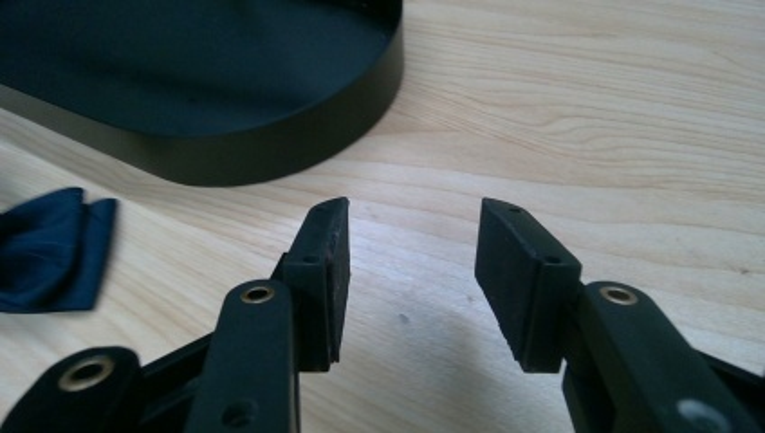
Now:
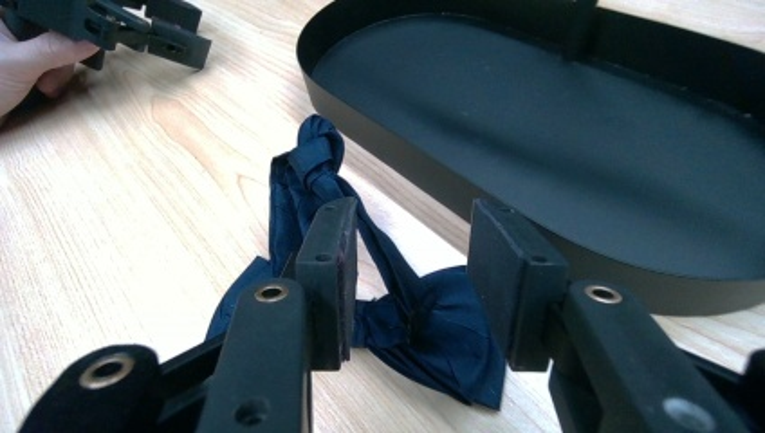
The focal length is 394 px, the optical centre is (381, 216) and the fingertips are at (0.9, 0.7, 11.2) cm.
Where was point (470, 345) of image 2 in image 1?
[52, 257]
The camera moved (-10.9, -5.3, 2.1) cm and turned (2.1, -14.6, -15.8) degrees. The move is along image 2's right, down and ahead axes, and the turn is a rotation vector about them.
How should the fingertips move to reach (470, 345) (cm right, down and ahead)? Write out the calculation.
In image 1: (52, 257)
Lens distortion: small
Without the rotation = (52, 257) rotated by (-2.1, 14.6, 15.8) degrees = (193, 199)
Shift in x = 193 - 470 = -277 px
Pixels from centre = 193 - 381 = -188 px
Depth = (focal length · move right - pixels from centre · move ahead) / shift = (394 · (-10.9) - (-188) · 2.1) / (-277) = (-4294.6 - (-394.8)) / (-277) = -3899.8 / (-277) = 14.1 cm
Right of the camera = (x - centre x) · depth / focal length = (470 - 381) · 14.1 / 394 = 3.2 cm
Down from the camera = (y - centre y) · depth / focal length = (345 - 216) · 14.1 / 394 = 4.6 cm
Offset = (right, down, depth) - fingertips = (3.2, 4.6, 14.1) - (0.9, 0.7, 11.2) = (2.3, 3.9, 2.9) cm
Between the fingers? no
